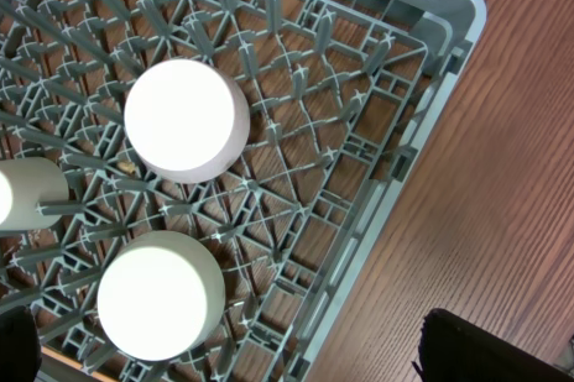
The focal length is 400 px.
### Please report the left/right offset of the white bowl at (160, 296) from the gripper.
5.9 centimeters to the left to line up with the white bowl at (160, 296).

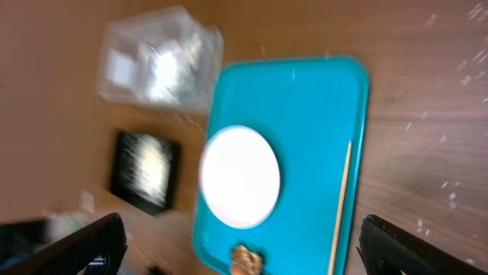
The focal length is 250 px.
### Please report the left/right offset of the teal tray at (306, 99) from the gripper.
10.6 centimeters to the right to line up with the teal tray at (306, 99).

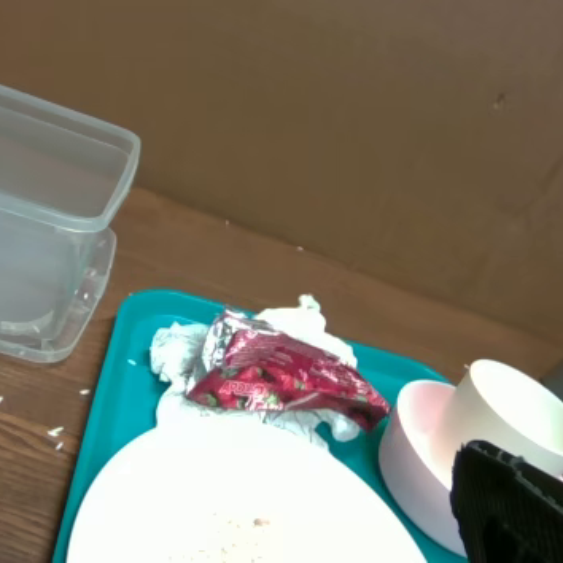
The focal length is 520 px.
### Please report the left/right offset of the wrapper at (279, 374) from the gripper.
4.5 centimeters to the right to line up with the wrapper at (279, 374).

